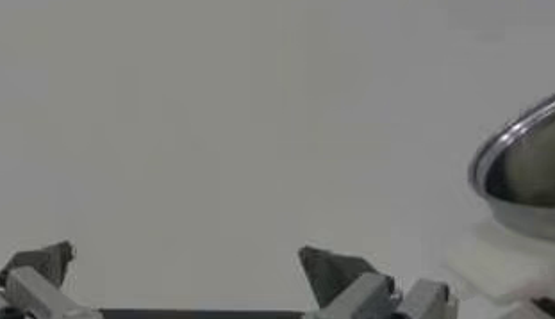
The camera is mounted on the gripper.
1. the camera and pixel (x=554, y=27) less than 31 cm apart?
No.
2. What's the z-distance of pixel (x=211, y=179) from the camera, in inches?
I'd estimate 27.9 in.
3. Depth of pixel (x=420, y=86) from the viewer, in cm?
Close to 70.7 cm.
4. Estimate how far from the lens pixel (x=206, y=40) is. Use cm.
68.5 cm, roughly.
